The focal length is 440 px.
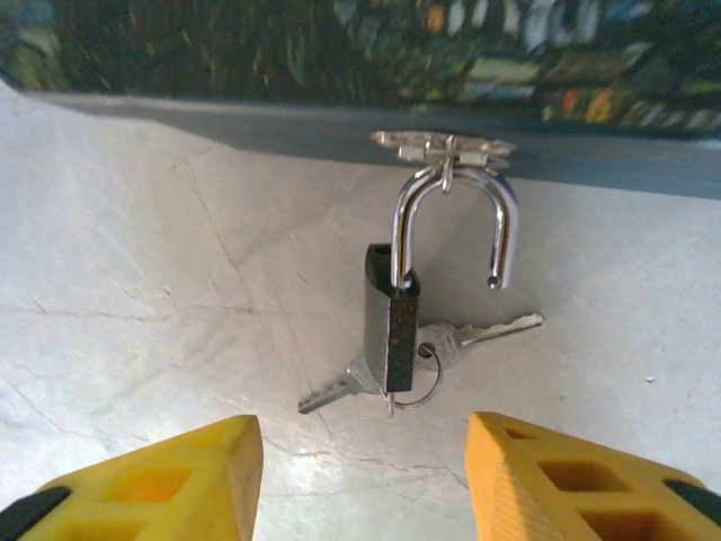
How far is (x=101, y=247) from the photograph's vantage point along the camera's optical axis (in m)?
0.170

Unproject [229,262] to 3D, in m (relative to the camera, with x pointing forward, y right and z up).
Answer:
(0.155, -0.044, 0.003)

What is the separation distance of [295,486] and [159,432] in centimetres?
5.8

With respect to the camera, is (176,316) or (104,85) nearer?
(104,85)

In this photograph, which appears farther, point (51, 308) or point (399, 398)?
point (51, 308)

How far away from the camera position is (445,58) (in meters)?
0.057

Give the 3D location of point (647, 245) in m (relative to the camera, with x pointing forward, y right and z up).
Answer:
(0.119, 0.079, 0.007)

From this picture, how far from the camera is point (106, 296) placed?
0.562ft

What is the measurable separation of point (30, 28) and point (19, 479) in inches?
7.93

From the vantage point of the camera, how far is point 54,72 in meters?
0.074

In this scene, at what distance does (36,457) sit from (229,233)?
13.8 centimetres

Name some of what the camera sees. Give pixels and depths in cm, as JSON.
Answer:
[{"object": "blue painted tin", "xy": [338, 45], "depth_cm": 6.1}, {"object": "padlock", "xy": [391, 327], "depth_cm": 10.5}]

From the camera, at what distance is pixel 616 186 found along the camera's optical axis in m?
0.116

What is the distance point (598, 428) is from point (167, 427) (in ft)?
0.490

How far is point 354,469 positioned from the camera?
14.9 centimetres

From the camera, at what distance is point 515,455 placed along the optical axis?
0.233 ft

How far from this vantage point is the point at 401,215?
96mm

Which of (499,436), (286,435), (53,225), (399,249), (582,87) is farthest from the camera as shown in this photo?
(53,225)
